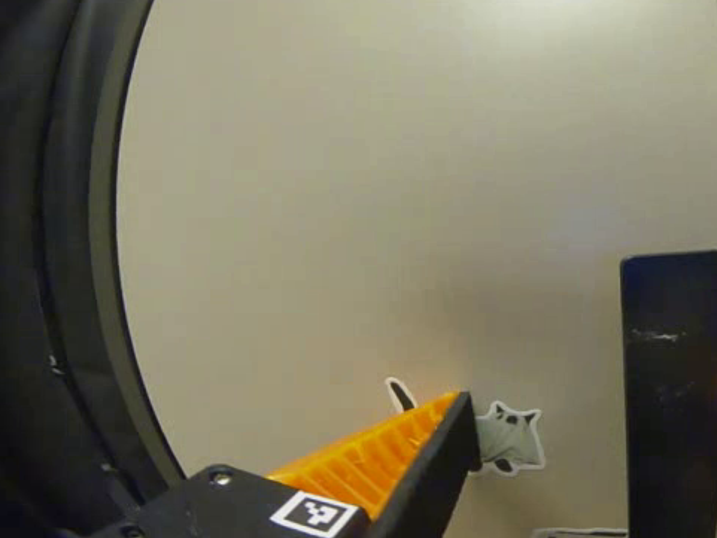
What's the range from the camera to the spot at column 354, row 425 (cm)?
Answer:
It's 16.1 cm away.
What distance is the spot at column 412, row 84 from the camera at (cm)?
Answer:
14.5 cm.
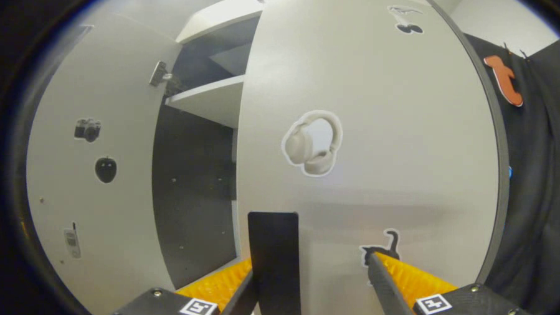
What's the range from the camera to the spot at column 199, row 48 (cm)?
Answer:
It's 33.5 cm away.
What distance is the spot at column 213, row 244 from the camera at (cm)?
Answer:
43.1 cm.
